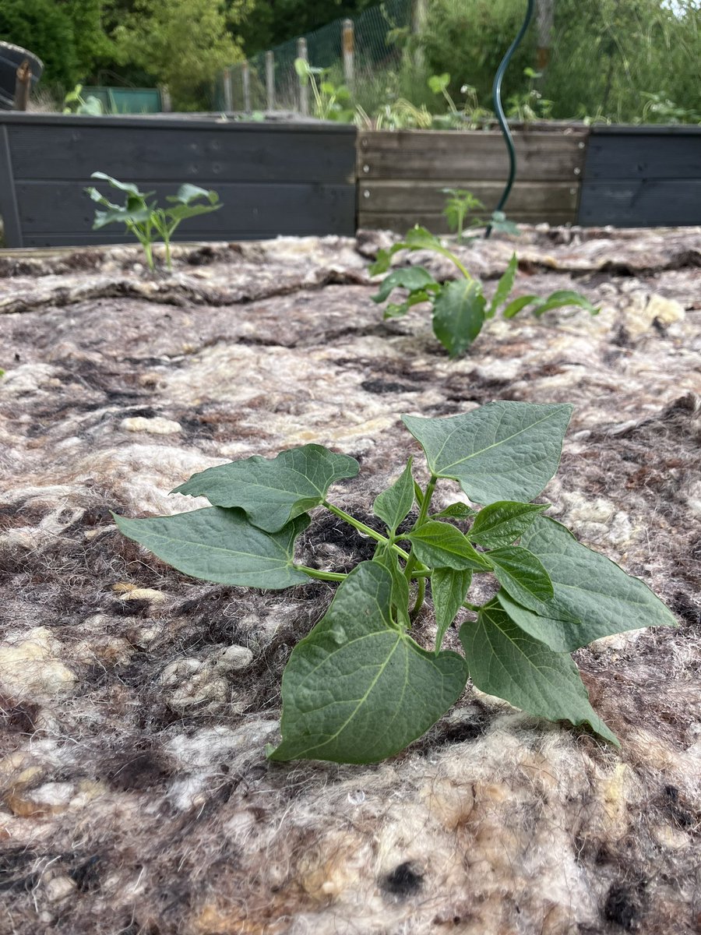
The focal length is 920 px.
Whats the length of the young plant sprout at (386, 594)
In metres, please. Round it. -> 0.22 meters.
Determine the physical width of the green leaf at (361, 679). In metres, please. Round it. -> 0.08 meters.
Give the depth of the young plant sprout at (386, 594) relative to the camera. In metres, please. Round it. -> 0.37 meters.
